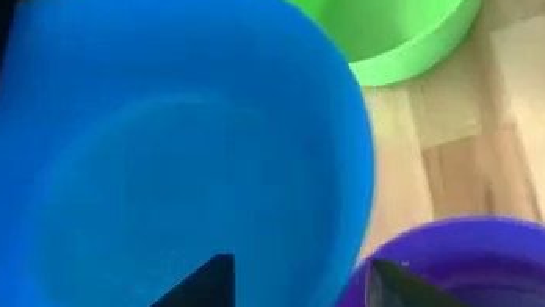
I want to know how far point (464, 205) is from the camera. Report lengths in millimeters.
Estimated at 232 mm.
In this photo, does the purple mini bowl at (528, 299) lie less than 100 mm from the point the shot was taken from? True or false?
False.
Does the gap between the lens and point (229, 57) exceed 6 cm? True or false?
True.
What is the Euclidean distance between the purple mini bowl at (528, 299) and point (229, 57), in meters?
About 0.158 m apart.
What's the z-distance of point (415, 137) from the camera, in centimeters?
25.6 cm or so.
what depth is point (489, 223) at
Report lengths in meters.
0.183 m.
